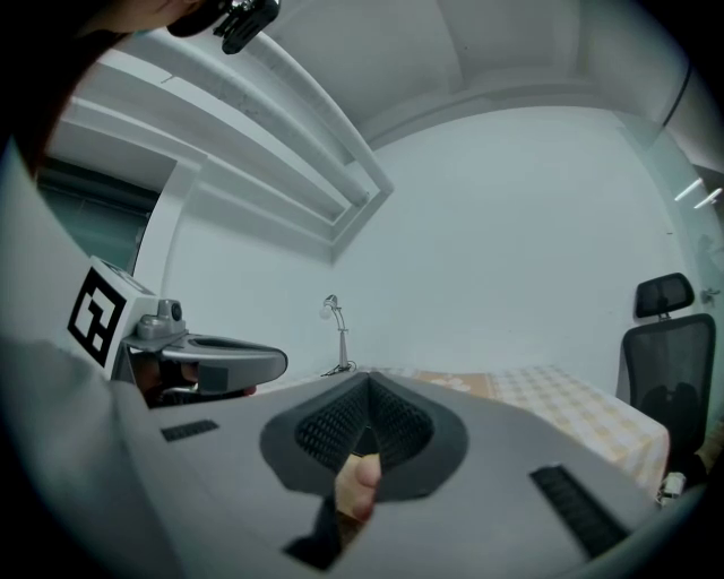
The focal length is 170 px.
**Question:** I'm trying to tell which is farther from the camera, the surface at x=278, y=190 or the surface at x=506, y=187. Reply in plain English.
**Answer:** The surface at x=278, y=190 is more distant.

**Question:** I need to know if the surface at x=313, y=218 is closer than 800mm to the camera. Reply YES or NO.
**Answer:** NO

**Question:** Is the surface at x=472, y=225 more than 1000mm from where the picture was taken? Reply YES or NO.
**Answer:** NO

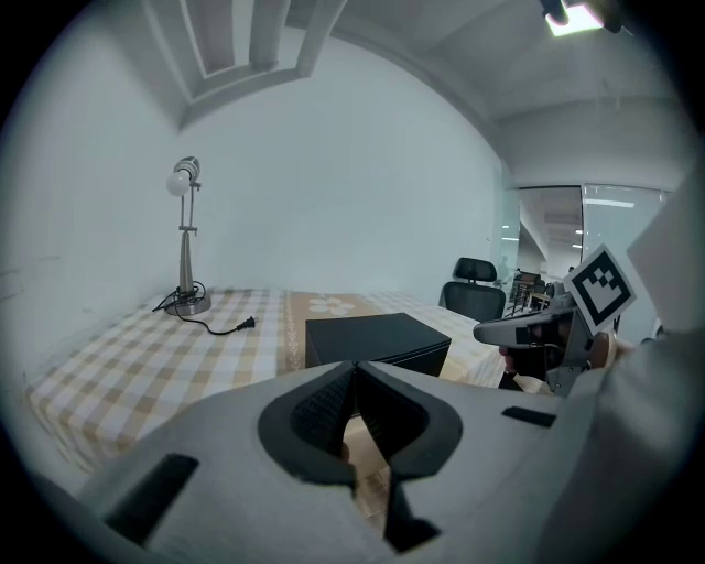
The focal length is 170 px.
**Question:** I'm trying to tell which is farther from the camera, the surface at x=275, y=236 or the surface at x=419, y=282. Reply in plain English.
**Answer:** The surface at x=419, y=282 is more distant.

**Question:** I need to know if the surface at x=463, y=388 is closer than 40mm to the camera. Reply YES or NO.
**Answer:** NO

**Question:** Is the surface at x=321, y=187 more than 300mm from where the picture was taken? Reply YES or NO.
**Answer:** YES

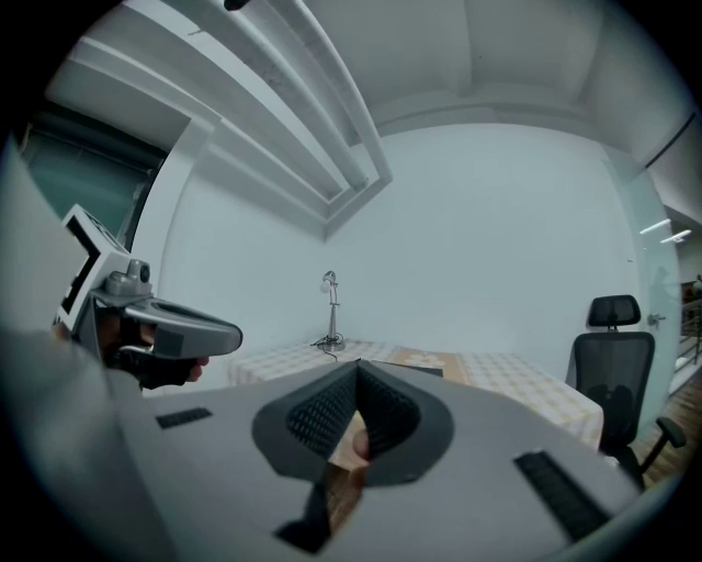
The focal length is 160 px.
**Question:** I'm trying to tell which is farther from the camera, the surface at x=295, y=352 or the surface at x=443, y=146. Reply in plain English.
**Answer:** The surface at x=443, y=146 is more distant.

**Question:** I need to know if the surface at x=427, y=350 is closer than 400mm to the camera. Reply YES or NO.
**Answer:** NO

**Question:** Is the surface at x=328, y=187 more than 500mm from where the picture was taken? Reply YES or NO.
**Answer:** YES

